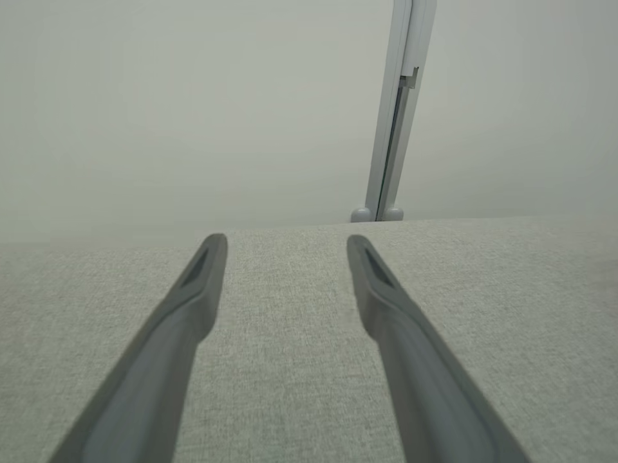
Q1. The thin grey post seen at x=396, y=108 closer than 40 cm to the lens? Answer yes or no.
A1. No.

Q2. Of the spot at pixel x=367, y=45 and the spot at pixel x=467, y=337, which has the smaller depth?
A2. The spot at pixel x=467, y=337.

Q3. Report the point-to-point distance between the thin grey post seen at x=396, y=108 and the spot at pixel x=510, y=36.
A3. 21.4 cm.

